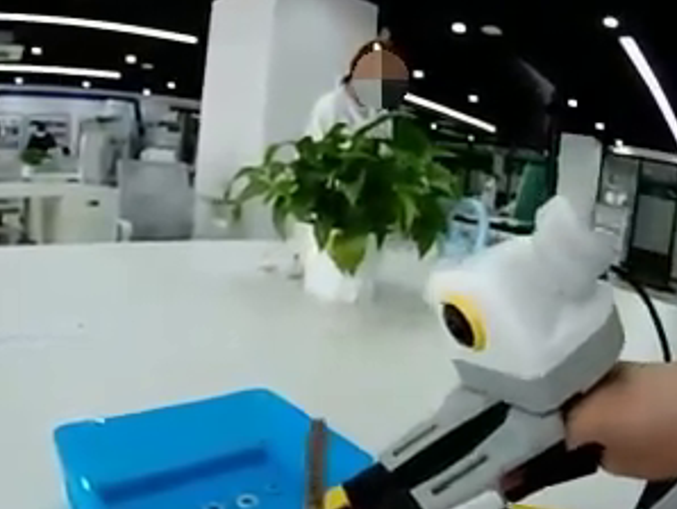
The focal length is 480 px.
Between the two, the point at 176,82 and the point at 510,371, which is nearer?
the point at 510,371

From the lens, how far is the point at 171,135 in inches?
178.92

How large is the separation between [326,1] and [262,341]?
3197 mm

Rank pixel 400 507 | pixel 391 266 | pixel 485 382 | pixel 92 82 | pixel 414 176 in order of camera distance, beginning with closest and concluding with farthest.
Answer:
pixel 400 507 < pixel 485 382 < pixel 414 176 < pixel 391 266 < pixel 92 82

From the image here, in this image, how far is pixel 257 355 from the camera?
1.826 ft

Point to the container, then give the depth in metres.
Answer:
(180, 485), 0.288 metres

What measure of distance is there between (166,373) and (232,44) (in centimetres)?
337.5

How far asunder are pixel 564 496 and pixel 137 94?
5.119 meters

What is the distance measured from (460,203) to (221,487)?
68.0 centimetres

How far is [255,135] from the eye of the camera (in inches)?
121.52

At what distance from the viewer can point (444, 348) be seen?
678mm

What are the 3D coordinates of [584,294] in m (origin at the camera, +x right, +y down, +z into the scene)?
(0.102, 0.014, 0.177)

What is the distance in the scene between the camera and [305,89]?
3.171 meters

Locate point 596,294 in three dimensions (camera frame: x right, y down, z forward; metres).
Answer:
(0.109, 0.015, 0.180)

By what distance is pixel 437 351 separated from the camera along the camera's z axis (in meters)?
0.665

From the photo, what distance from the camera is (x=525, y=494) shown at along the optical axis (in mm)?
181

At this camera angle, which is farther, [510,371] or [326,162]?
[326,162]

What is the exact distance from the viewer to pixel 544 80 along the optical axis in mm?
1953
